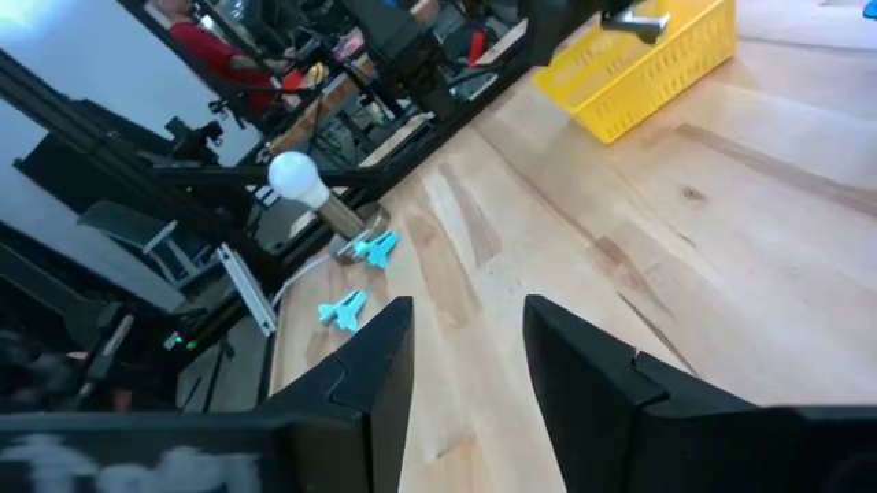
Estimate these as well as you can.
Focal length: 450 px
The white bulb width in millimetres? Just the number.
53
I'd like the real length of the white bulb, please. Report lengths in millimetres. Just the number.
79
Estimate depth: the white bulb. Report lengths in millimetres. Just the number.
533
